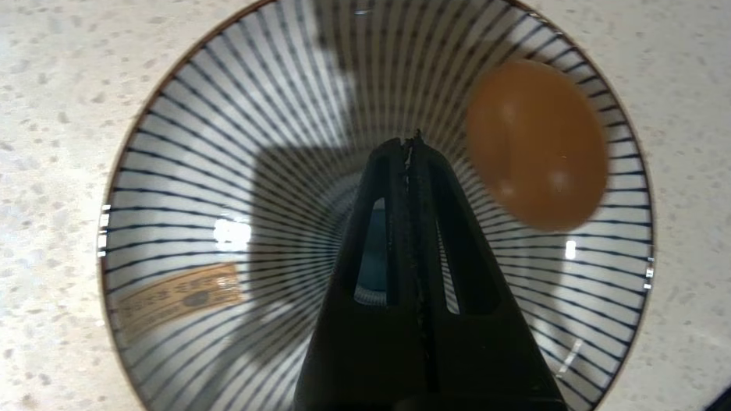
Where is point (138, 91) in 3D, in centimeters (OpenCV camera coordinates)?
(-7.9, -4.0, 17.1)

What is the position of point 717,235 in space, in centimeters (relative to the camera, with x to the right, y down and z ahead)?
(15.2, 1.3, 22.0)

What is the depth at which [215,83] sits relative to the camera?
0.513ft

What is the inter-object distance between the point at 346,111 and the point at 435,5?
4.6 cm

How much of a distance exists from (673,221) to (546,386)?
0.587ft

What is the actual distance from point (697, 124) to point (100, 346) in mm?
253

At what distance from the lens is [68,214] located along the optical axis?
0.174 meters

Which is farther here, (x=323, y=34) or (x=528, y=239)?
(x=528, y=239)

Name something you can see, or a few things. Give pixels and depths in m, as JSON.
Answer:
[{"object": "blue-striped plate", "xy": [230, 136], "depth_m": 0.167}, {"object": "orange-brown egg", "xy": [535, 142], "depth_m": 0.157}]

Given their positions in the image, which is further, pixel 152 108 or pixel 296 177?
pixel 296 177

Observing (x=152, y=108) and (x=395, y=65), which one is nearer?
(x=152, y=108)

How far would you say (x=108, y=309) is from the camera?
151 millimetres

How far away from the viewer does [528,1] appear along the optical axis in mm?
192

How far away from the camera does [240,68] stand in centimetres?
15.7

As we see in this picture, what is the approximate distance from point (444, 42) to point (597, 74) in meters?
0.052

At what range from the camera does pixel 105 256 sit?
15.1 cm

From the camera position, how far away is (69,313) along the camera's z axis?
0.179 m

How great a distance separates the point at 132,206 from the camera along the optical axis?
0.506 feet
